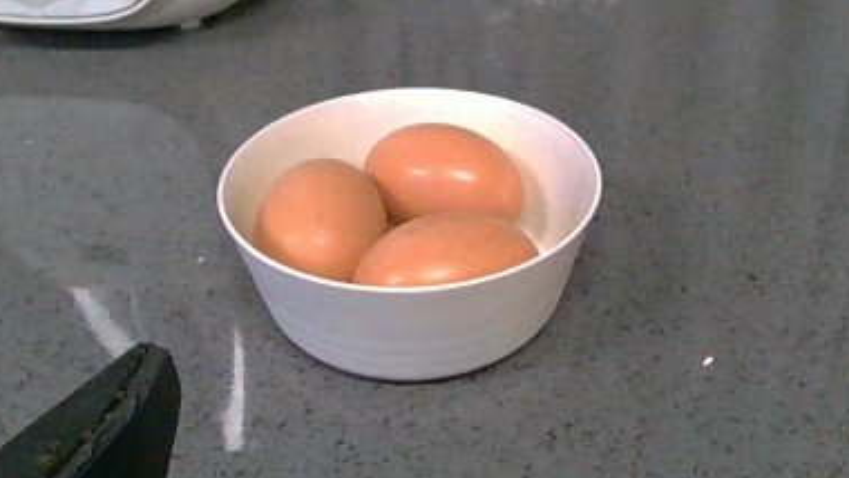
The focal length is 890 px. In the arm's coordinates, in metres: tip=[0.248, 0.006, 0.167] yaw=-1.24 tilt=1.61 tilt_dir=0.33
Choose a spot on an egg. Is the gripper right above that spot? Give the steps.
Egg: pixel (447, 173)
Where the gripper would land: below the picture
Gap right in the picture ≈ -0.011 m
Gap up in the picture ≈ 0.179 m
Picture right, in the arm's axes = (cos(yaw), sin(yaw)) = (cos(-1.24), sin(-1.24)) = (0.325, -0.946)
Picture up, in the arm's axes = (-sin(yaw), cos(yaw)) = (0.946, 0.325)
Move = gap right × picture right + gap up × picture up = -0.011 × (0.325, -0.946) + 0.179 × (0.946, 0.325) = (0.166, 0.069) m
Goal = tip + move = (0.248, 0.006) + (0.166, 0.069) = (0.414, 0.075) m
Length of the move = √(0.166² + 0.069²) = 0.180 m
Lined up (within 0.02 m)? 0.180 ≥ 0.02, so no
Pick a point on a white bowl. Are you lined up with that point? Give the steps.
White bowl: pixel (405, 316)
Where the gripper would land: below the picture
Gap right in the picture ≈ -0.022 m
Gap up in the picture ≈ 0.110 m
Picture right, in the arm's axes = (cos(yaw), sin(yaw)) = (cos(-1.24), sin(-1.24)) = (0.325, -0.946)
Picture up, in the arm's axes = (-sin(yaw), cos(yaw)) = (0.946, 0.325)
Move = gap right × picture right + gap up × picture up = -0.022 × (0.325, -0.946) + 0.110 × (0.946, 0.325) = (0.097, 0.057) m
Goal = tip + move = (0.248, 0.006) + (0.097, 0.057) = (0.345, 0.063) m
Length of the move = √(0.097² + 0.057²) = 0.113 m
Lined up (within 0.02 m)? 0.113 ≥ 0.02, so no
